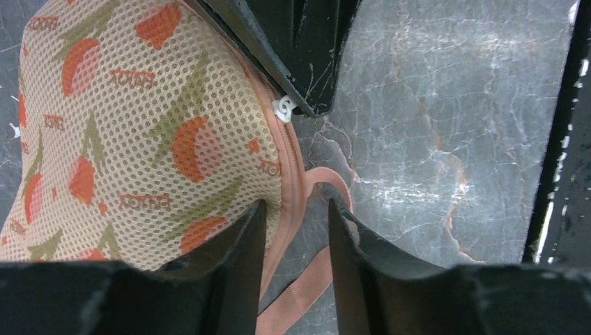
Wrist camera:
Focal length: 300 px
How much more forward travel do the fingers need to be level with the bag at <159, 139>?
Roughly 0.4 inches.

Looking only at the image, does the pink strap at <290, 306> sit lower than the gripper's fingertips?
Yep.

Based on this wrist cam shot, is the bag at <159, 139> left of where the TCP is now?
Yep.

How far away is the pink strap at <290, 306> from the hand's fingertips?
Roughly 4.0 inches.

